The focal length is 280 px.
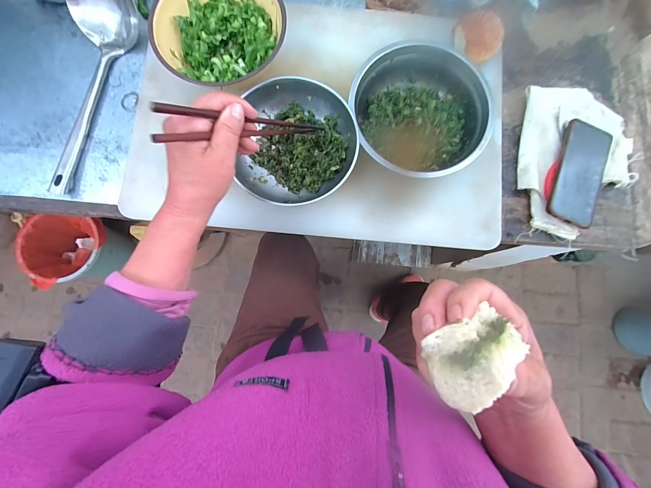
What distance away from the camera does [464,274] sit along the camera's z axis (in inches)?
45.08

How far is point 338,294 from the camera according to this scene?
1116 millimetres

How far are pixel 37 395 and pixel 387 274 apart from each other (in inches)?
40.77

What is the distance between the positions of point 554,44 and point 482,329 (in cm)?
62.7

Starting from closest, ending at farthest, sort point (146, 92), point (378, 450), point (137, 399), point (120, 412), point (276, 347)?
1. point (378, 450)
2. point (120, 412)
3. point (137, 399)
4. point (276, 347)
5. point (146, 92)

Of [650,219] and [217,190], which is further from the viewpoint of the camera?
[650,219]

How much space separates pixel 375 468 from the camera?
0.581 ft

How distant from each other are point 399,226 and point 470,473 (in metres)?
0.317

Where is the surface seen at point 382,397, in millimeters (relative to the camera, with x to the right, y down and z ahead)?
(47, 125, 229)

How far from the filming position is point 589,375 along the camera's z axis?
1.110 m

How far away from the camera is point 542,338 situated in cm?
114.4

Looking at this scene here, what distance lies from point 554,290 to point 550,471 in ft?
4.120

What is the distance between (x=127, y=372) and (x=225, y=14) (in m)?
0.486

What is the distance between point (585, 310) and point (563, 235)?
3.548 feet

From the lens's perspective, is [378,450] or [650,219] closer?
[378,450]

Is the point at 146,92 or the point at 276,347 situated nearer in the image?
the point at 276,347

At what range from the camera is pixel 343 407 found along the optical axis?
220mm

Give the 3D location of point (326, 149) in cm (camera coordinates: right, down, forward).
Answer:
(0.1, -14.0, 41.6)

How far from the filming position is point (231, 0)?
424mm

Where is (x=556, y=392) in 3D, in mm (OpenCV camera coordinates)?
(924, 593, 1126)

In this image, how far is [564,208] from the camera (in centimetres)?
42.5

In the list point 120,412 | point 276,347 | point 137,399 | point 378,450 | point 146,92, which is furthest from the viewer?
point 146,92

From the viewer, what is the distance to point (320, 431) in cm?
20.4
